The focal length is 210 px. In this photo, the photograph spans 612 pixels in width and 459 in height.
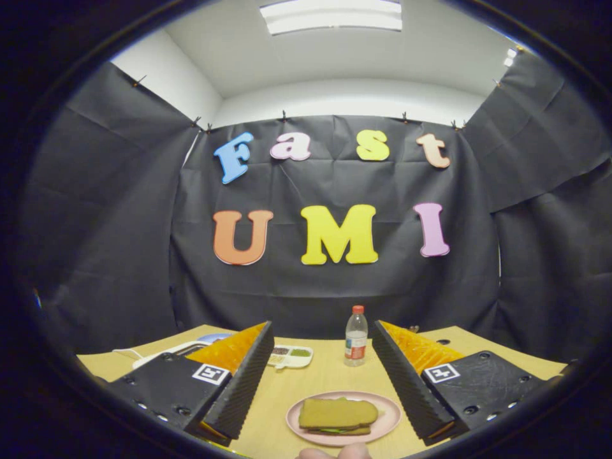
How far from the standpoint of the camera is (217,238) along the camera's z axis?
3.208ft

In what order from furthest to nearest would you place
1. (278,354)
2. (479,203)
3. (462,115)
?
1. (462,115)
2. (479,203)
3. (278,354)

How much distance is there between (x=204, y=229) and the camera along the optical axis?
0.985 m

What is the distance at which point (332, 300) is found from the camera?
86.3 centimetres

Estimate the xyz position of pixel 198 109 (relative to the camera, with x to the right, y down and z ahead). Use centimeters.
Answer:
(-97.4, -117.3, 127.9)

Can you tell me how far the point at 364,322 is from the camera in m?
0.495

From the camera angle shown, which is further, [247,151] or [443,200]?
[247,151]

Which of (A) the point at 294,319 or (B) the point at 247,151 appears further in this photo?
(B) the point at 247,151

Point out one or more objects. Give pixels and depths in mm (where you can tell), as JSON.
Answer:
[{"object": "small white tray", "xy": [291, 356], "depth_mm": 544}, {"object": "pink plate", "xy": [388, 414]}, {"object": "wooden table", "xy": [324, 376], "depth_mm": 417}, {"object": "clear bottle", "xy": [356, 336]}, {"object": "leafy greens", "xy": [333, 430]}]

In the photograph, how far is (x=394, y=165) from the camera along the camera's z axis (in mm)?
1006

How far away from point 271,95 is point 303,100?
366mm

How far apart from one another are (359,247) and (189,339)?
90.0 cm

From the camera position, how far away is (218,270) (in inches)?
36.56

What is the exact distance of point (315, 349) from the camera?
2.028 ft

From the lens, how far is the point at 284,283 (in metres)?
0.905

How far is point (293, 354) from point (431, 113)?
1798mm

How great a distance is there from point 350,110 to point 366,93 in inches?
13.11

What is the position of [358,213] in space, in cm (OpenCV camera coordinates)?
(25.1, -9.1, 96.5)
